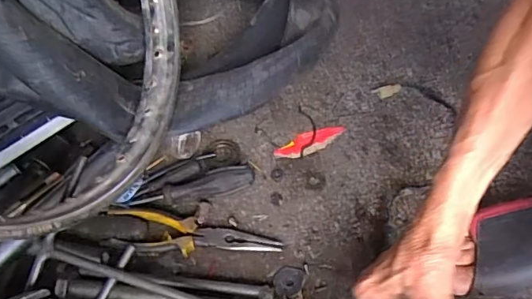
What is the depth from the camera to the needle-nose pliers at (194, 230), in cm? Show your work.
Edge pixels: (115, 224), (283, 245)
True size across the line of sight ≈ 18.3 cm
Size in the image = √((283 - 115)² + (245 - 224)²) = 169 px
Focal length ≈ 480 px
Distance = focal length × true size / size in the image = 480 × 18.3 / 169 = 52.0 cm
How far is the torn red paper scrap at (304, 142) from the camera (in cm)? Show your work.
Edge pixels: (273, 153), (344, 132)
True size across the line of sight ≈ 9.2 cm
Size in the image = √((344 - 273)² + (153 - 132)²) = 74 px
Distance = focal length × true size / size in the image = 480 × 9.2 / 74 = 59.7 cm
